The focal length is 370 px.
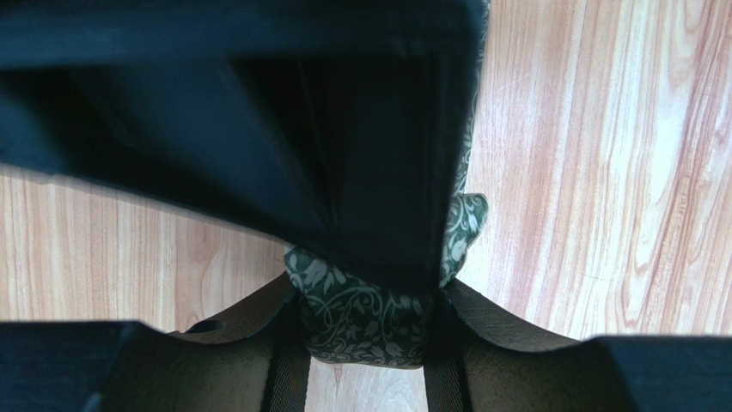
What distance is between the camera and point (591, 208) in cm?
15.3

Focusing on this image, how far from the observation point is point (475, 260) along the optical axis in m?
0.156

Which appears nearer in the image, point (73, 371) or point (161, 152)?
point (73, 371)

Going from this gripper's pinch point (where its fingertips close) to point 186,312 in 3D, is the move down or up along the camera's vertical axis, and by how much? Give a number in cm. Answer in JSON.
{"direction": "down", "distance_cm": 2.7}

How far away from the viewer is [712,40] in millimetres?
143

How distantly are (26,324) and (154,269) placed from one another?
138 millimetres

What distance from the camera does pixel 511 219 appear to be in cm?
15.4

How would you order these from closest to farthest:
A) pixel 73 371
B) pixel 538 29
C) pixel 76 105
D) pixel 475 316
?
1. pixel 73 371
2. pixel 76 105
3. pixel 475 316
4. pixel 538 29

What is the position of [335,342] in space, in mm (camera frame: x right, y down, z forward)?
(-10, 38, 105)

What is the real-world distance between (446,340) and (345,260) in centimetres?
3.2

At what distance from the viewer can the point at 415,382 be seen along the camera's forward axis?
0.542 feet

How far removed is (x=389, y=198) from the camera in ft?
0.258

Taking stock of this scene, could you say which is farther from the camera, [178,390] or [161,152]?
[161,152]

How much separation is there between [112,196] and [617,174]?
0.684 feet

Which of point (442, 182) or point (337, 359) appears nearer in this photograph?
point (442, 182)

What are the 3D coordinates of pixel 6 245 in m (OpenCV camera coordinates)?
(-0.155, 0.015, 0.155)

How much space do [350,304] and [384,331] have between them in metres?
0.012

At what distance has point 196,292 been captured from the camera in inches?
6.25

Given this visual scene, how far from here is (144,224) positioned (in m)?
0.154

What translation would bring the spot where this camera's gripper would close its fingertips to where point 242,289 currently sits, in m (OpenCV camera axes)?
(-0.054, 0.016, 0.009)

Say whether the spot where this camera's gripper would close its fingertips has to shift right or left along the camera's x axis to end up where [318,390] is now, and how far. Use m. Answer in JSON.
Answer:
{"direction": "left", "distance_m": 0.023}

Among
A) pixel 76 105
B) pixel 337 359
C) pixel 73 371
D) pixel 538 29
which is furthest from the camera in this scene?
pixel 538 29

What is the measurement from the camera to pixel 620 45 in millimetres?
143

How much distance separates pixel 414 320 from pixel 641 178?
118 mm

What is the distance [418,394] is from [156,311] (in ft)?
0.398

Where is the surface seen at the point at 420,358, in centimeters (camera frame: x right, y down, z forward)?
(1.4, 4.4, 10.9)

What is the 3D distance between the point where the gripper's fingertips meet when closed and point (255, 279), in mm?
51
